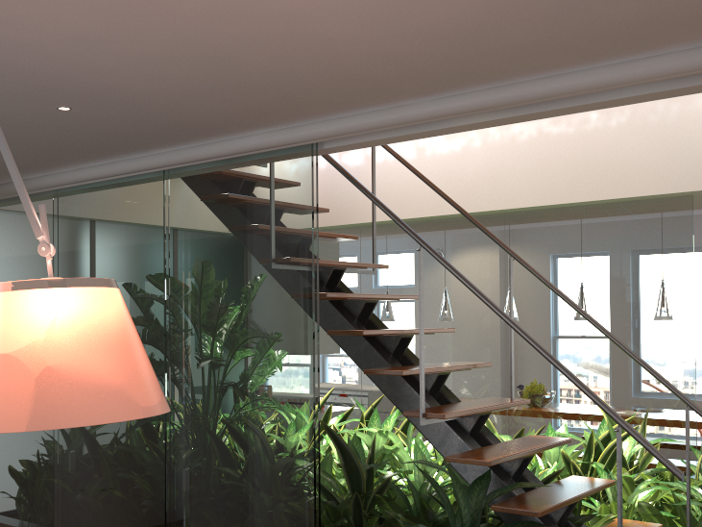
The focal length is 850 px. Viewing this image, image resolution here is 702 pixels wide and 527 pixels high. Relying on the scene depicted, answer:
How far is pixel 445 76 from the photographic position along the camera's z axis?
2800mm

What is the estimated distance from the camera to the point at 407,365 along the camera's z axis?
3857mm

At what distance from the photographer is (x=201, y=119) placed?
132 inches

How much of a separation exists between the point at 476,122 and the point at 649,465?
2894 mm

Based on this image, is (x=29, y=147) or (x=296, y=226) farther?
(x=29, y=147)

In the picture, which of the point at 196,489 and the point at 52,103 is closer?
the point at 52,103

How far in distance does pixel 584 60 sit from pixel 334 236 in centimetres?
204

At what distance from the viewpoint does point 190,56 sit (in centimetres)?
255

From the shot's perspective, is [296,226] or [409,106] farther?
[296,226]

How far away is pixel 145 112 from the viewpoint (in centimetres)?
321

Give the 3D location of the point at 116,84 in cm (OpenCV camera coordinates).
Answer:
(-78, -59, 283)

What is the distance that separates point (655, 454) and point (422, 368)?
954 millimetres

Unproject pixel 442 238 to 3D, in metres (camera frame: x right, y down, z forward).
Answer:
(0.64, -0.17, 6.00)

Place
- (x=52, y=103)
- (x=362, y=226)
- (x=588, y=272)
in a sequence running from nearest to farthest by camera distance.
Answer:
(x=52, y=103)
(x=588, y=272)
(x=362, y=226)

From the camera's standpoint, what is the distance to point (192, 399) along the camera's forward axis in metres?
3.88

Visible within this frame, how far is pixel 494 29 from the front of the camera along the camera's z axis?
7.73 feet

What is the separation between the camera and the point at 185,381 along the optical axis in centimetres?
392

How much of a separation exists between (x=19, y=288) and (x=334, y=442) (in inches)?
108

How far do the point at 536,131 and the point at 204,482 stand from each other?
3.06 metres

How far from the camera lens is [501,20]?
229cm

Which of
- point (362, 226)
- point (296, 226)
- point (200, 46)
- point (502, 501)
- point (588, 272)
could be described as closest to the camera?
point (200, 46)

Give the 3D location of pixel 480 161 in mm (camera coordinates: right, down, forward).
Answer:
(854, -672, 5678)

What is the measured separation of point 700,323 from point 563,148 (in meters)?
4.98
